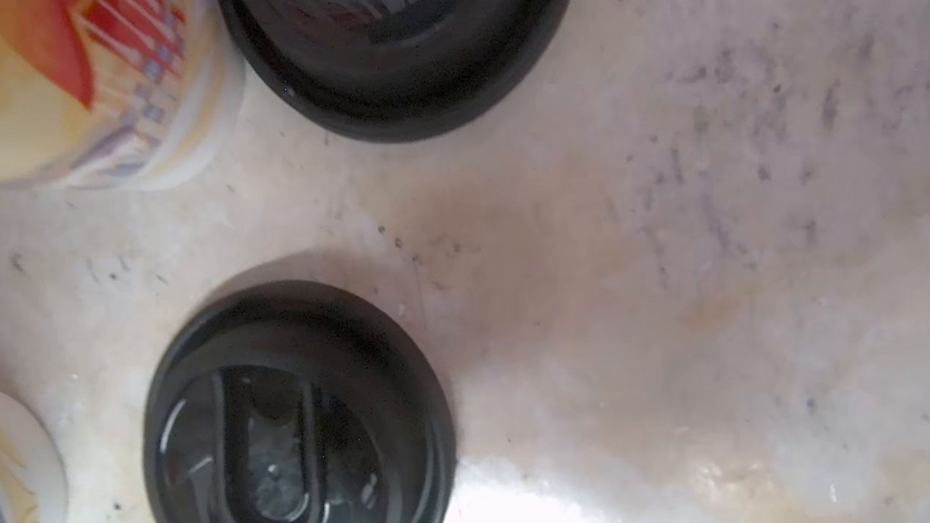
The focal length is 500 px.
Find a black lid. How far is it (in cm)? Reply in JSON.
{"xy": [300, 434], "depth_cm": 11.9}
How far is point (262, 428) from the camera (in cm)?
12.2
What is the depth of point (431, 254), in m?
0.131
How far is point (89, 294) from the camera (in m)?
0.150
